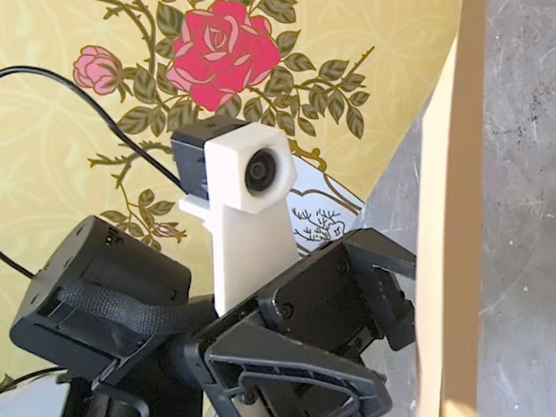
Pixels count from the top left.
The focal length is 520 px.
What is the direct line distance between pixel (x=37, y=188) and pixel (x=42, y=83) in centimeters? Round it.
10 cm
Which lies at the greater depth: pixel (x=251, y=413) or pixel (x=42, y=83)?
pixel (x=42, y=83)
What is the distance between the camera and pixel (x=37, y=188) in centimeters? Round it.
65 cm
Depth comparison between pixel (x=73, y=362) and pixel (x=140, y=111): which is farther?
pixel (x=140, y=111)
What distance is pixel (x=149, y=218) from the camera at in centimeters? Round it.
69 cm
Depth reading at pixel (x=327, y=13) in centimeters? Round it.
67 cm
